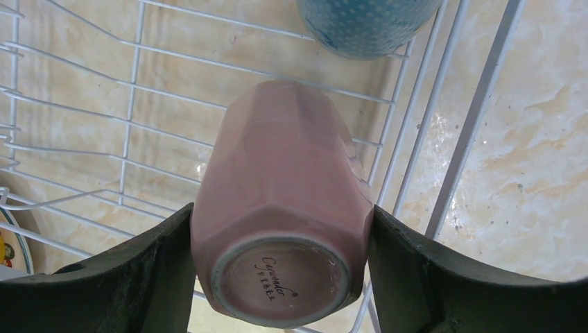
The surface at column 274, row 41 appears at a camera distance of 22.7 centimeters.
The surface at column 216, row 207 lies at roughly 11.4 centimeters from the camera.
The camera's distance to the surface at column 520, row 229 comes out to 22.1 centimeters.
